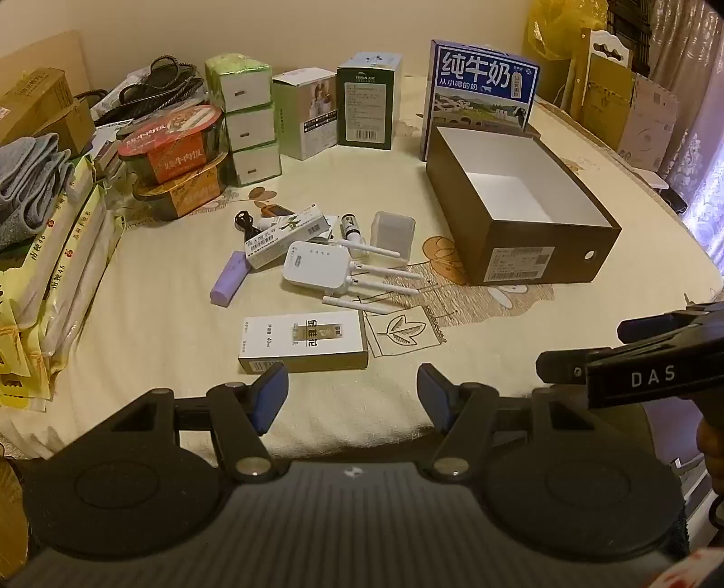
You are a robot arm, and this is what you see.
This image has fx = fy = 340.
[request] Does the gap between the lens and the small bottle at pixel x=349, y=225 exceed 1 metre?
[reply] no
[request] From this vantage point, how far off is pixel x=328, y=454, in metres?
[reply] 0.337 metres from the camera.
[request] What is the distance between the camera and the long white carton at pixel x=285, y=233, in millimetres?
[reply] The long white carton at pixel x=285, y=233 sits about 469 millimetres away.
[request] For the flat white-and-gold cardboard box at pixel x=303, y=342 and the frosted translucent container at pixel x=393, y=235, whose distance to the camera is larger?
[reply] The frosted translucent container is further away.
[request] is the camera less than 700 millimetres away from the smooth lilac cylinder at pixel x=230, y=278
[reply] yes
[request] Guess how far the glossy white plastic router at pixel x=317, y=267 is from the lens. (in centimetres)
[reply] The depth is 44.3 centimetres.
